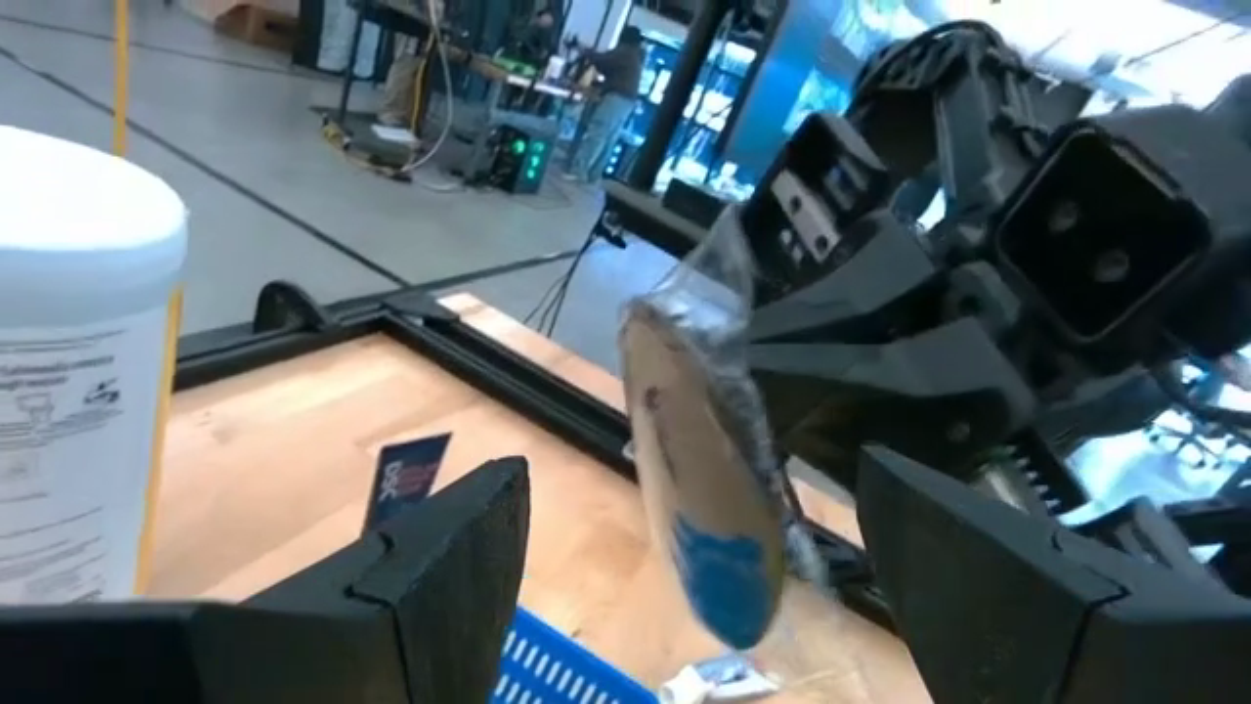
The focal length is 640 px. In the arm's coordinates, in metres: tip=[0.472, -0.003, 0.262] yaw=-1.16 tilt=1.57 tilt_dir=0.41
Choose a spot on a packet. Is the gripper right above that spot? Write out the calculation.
Packet: pixel (714, 472)
Spot straight below the gripper: below the picture
Offset right in the picture: about 0.009 m
Offset up in the picture: about 0.017 m
Picture right, in the arm's axes = (cos(yaw), sin(yaw)) = (cos(-1.16), sin(-1.16)) = (0.399, -0.917)
Picture up, in the arm's axes = (-sin(yaw), cos(yaw)) = (0.917, 0.399)
Move = offset right * picture right + offset up * picture up = 0.009 * (0.399, -0.917) + 0.017 * (0.917, 0.399) = (0.019, -0.001) m
Goal = tip + move = (0.472, -0.003) + (0.019, -0.001) = (0.491, -0.004) m
Distance to move = sqrt(0.019^2 + (-0.001)^2) = 0.019 m
Lined up (within 0.02 m)? 0.019 < 0.02, so yes
